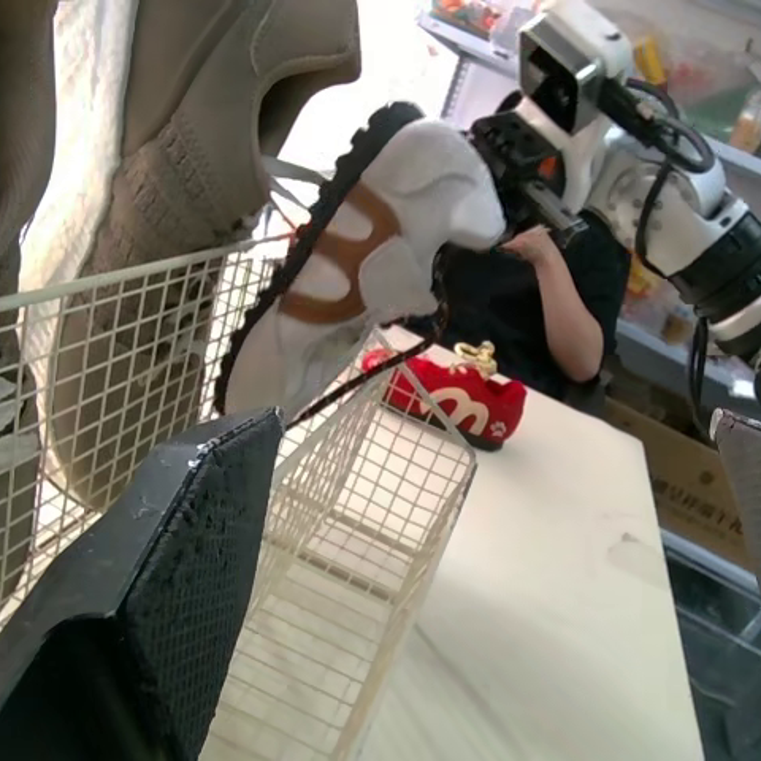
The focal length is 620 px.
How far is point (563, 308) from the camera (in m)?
1.125
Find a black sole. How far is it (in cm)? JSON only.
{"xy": [395, 118], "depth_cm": 24.6}
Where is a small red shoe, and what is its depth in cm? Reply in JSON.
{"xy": [482, 405], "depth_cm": 59.5}
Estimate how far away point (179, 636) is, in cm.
6.5
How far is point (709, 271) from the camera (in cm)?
35.1
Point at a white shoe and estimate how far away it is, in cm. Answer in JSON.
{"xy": [413, 191], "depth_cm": 24.6}
